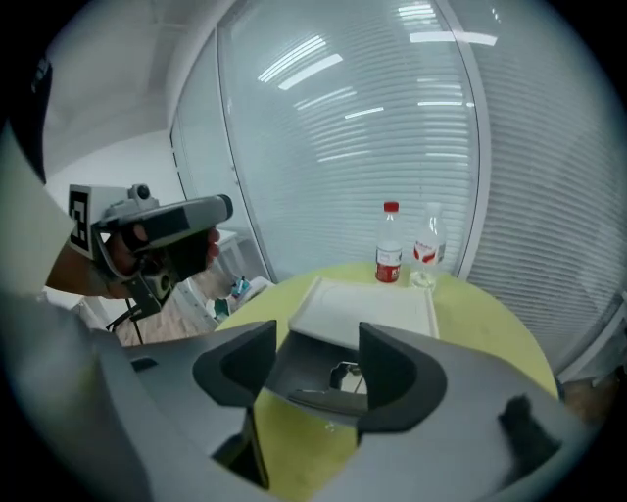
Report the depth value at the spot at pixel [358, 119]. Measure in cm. 37.6 cm or so.
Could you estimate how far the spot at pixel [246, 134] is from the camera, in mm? The spot at pixel [246, 134] sits about 658 mm away.
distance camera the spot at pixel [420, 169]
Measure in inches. 13.9 in from the camera.
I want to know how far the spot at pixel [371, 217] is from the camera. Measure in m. Approximately 0.518 m.
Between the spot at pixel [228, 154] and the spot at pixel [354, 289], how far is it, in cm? I get 105.6 cm.
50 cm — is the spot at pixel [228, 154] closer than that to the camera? No
